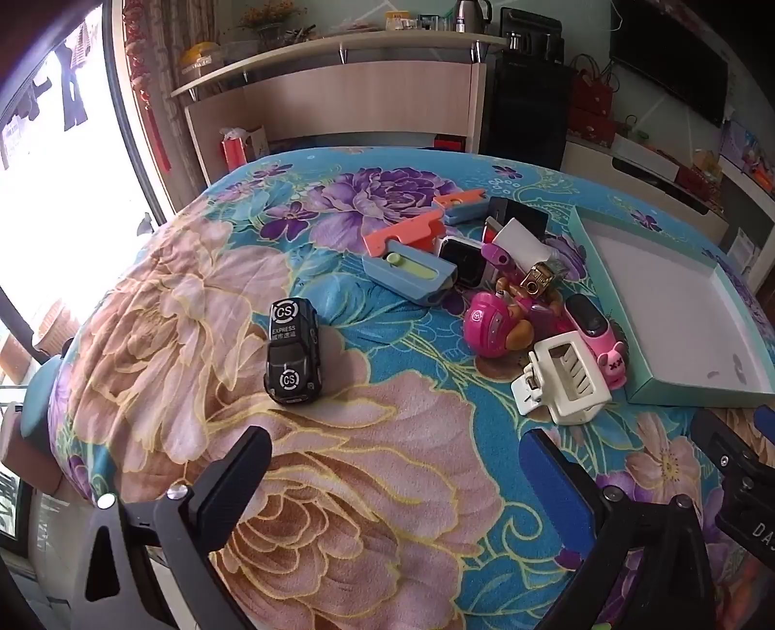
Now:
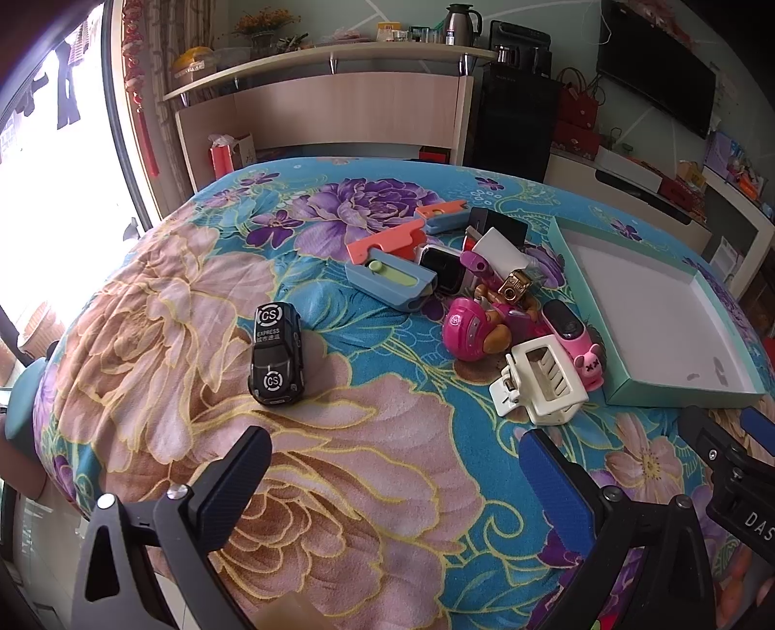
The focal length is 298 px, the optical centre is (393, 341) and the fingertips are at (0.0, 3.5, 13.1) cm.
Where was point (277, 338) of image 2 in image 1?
[293, 335]
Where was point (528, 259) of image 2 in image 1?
[550, 251]
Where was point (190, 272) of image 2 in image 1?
[203, 267]
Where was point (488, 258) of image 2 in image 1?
[509, 250]
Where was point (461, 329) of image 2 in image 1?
[483, 325]
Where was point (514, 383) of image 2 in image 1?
[537, 381]
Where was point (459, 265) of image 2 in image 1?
[480, 257]
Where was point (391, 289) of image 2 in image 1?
[410, 282]
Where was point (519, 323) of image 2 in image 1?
[542, 318]
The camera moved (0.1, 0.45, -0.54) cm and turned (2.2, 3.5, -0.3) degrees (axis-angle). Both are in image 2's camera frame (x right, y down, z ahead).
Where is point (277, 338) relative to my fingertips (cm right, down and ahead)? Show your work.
In image 1: (293, 335)
Lens distortion: small
Without the rotation = (293, 335) rotated by (-2.2, -3.5, 0.3) degrees = (272, 346)
Parallax in y = 346 - 338 = 8 px, too small to triangulate
Estimated depth ≈ 16.7 cm
Right of the camera ≈ -6.8 cm
Down from the camera ≈ -0.2 cm
From the fingertips = (right, down, depth) - fingertips = (-6.8, -0.2, 16.7) - (0.0, 3.5, 13.1) = (-6.8, -3.7, 3.6) cm
Between the fingers? no
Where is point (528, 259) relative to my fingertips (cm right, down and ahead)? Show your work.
In image 1: (550, 251)
Lens distortion: too large to triangulate
Estimated depth ≈ 21.7 cm
Right of the camera ≈ 11.0 cm
Down from the camera ≈ -6.6 cm
From the fingertips = (right, down, depth) - fingertips = (11.0, -6.6, 21.7) - (0.0, 3.5, 13.1) = (11.0, -10.1, 8.6) cm
Between the fingers? no
